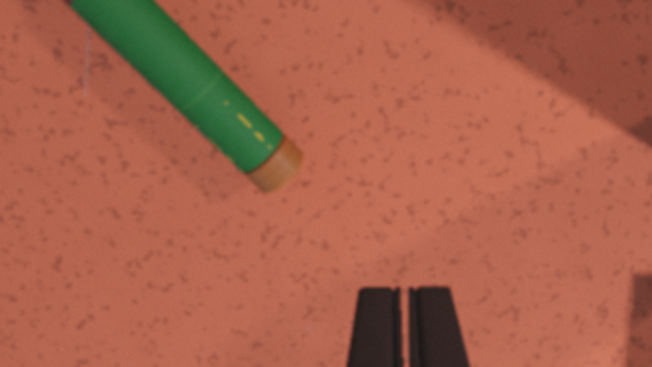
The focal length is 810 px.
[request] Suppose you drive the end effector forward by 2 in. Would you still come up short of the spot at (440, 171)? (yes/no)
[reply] yes
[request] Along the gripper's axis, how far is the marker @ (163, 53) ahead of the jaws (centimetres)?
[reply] 9.9 cm
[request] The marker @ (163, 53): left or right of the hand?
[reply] left
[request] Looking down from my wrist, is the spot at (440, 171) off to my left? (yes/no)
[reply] no
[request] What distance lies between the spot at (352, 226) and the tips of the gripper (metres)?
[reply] 0.131 m
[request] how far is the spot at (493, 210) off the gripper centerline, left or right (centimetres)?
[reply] 3.2 cm to the right
